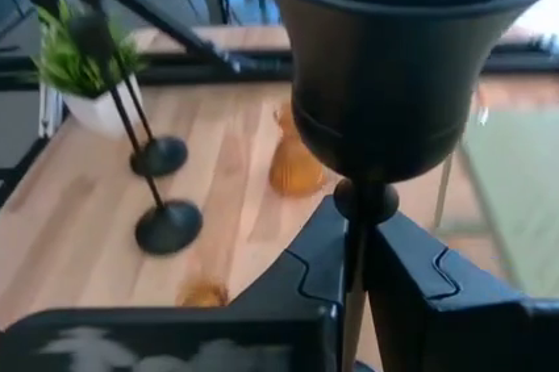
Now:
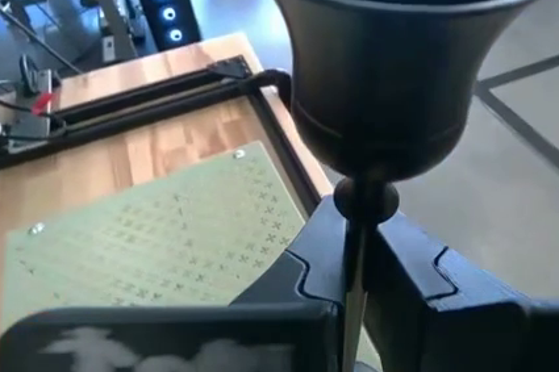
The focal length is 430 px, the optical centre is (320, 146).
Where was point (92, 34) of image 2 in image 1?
hidden
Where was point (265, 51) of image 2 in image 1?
hidden
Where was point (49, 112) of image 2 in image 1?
hidden
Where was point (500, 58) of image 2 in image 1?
out of view
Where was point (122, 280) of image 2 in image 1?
out of view
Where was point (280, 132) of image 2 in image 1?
out of view
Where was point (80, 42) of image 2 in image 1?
hidden
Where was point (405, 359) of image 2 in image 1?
on the gripper
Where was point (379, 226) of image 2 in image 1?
on the gripper
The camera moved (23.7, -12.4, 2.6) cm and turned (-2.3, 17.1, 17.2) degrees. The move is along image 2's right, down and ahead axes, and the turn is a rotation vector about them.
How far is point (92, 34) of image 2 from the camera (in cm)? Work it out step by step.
In image 1: hidden, so can't triangulate
Depth by eye ≈ 218.6 cm
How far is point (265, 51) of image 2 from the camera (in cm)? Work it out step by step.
In image 1: hidden, so can't triangulate
Depth by eye ≈ 231.7 cm
